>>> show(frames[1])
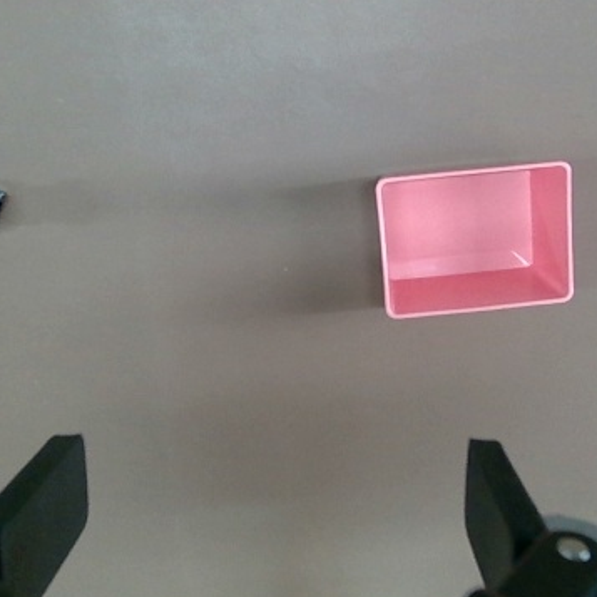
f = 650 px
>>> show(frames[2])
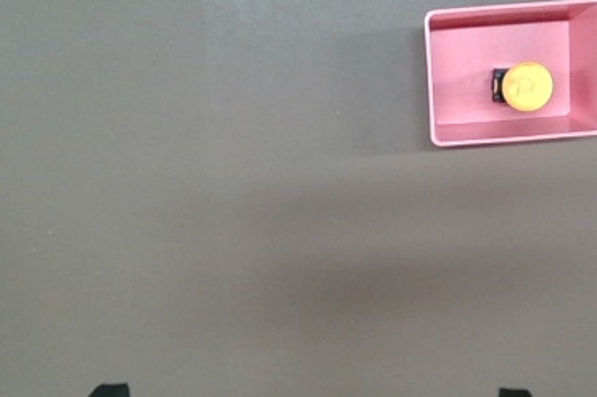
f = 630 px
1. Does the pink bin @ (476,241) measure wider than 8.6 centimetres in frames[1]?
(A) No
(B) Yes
B
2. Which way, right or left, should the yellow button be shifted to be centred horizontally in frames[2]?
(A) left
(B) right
A
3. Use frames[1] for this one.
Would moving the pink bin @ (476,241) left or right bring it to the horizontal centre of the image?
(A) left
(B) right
A
